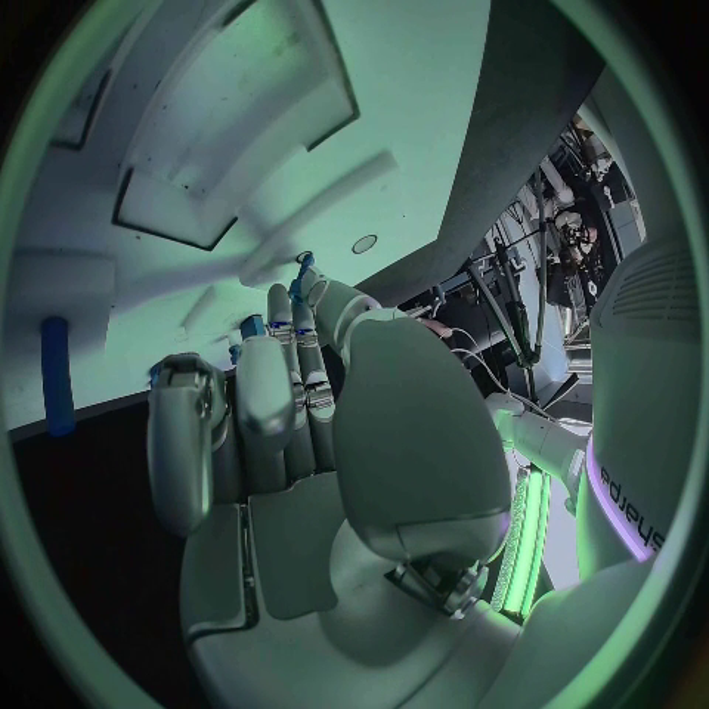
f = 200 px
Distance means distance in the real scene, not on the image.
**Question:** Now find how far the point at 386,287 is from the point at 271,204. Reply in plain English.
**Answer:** Measured point to point, the point at 271,204 and the point at 386,287 are 304 mm apart.

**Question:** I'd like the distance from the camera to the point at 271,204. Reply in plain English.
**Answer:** From where the picture was taken, the point at 271,204 is about 81 mm away.

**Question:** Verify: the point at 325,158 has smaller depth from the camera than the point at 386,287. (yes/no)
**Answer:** Yes.

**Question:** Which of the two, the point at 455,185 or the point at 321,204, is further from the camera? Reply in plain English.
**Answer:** Ranking the point at 455,185 and the point at 321,204 by depth, the farther comes out as the point at 455,185.

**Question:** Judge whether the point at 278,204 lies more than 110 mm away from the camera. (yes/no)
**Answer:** No.

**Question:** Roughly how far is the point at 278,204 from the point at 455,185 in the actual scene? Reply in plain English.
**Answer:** Measured in 3D, the distance from the point at 278,204 to the point at 455,185 is 148 mm.

